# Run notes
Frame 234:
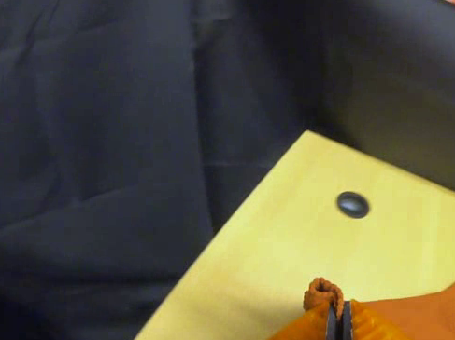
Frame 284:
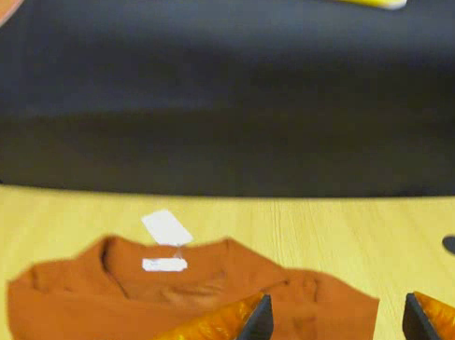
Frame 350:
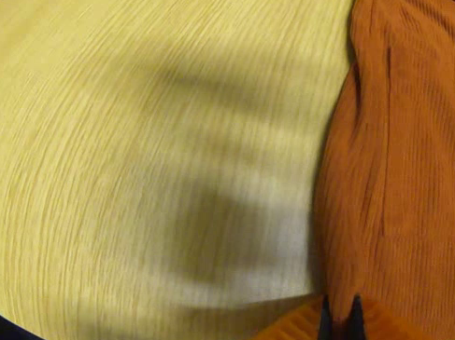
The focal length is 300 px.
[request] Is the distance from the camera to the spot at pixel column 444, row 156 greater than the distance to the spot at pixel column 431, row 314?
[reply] Yes
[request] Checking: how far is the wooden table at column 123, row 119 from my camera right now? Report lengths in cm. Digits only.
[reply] 15.0
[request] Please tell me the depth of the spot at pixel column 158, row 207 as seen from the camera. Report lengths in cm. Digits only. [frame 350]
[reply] 14.0
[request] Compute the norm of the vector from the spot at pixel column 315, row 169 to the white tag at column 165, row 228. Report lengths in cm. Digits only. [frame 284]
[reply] 23.8
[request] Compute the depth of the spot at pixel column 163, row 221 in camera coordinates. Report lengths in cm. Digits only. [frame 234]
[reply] 68.2
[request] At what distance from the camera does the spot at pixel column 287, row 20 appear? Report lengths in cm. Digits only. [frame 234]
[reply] 40.5
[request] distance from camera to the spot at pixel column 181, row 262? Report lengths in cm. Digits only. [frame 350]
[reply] 13.4
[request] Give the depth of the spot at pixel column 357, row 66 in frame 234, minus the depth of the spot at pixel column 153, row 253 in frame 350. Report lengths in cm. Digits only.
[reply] 25.7
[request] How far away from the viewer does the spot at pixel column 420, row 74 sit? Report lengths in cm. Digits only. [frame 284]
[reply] 32.2
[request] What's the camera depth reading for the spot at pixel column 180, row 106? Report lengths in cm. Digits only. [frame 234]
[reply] 53.5
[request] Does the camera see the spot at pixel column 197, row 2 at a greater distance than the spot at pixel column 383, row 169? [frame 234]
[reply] No
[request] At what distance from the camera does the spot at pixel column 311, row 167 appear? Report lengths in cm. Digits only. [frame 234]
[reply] 49.3
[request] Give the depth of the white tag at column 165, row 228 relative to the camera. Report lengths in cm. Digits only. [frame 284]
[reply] 39.9
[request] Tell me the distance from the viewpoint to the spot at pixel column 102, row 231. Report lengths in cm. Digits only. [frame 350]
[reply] 13.6
